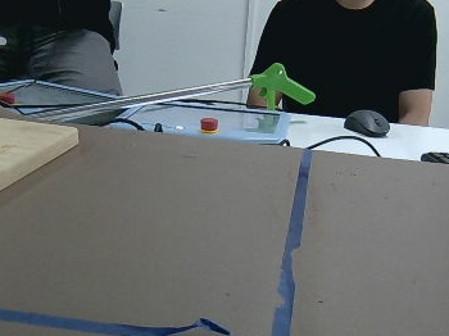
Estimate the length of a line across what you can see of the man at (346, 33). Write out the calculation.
Physical size ≈ 45.2 cm
Edge pixels: (265, 25), (435, 42)
Size in pixels = √((435 − 265)² + (42 − 25)²) = 171 px
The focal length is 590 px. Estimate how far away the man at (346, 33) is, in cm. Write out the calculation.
Distance from the camera = focal length × physical size / size in pixels = 590 × 45.2 / 171 = 156.0 cm
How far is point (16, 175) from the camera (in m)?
0.489
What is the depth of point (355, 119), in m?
1.211
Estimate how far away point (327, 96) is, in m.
1.596
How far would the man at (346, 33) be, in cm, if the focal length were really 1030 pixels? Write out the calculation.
Distance from the camera = focal length × physical size / size in pixels = 1030 × 45.2 / 171 = 272.3 cm
